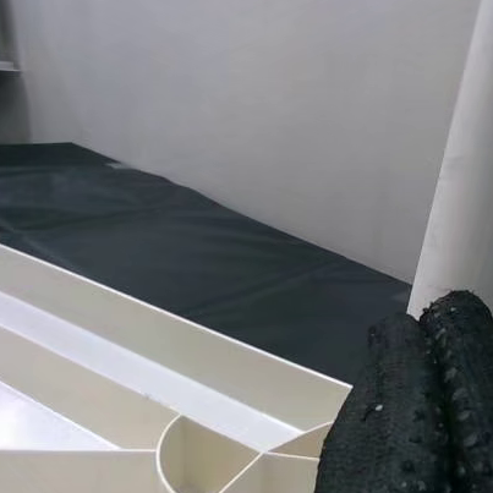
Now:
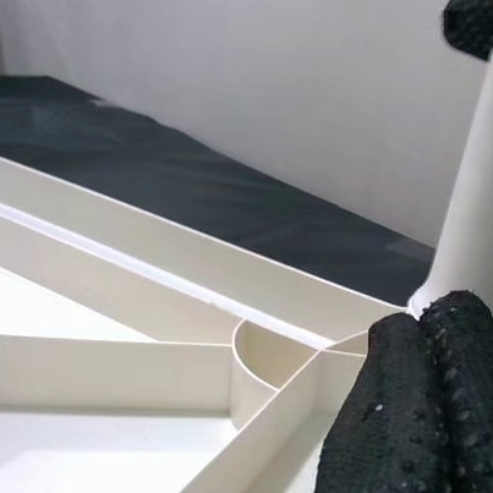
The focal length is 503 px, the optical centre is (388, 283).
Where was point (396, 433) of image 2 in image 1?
on the gripper
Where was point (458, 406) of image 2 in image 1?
on the gripper
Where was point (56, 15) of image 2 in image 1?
[81, 87]
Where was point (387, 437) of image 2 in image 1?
on the gripper
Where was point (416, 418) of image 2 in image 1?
on the gripper
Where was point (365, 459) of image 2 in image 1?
on the gripper
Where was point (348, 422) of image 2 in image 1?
on the gripper
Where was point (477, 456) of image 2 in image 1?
on the gripper
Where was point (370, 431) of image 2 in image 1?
on the gripper
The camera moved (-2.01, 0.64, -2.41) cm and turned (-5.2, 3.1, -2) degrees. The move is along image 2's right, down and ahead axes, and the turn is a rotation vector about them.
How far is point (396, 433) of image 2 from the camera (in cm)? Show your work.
Same point in image 1: it moves with the camera, so can't triangulate
Estimated depth ≈ 5.9 cm
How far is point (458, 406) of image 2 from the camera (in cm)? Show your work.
Same point in image 1: it moves with the camera, so can't triangulate
Estimated depth ≈ 6.3 cm
